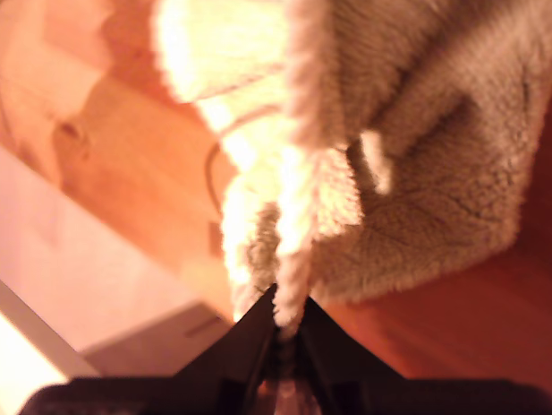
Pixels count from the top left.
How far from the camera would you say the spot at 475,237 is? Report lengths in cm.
13.6cm.
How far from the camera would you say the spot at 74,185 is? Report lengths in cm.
25.7cm.
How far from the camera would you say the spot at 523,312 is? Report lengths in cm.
13.6cm.
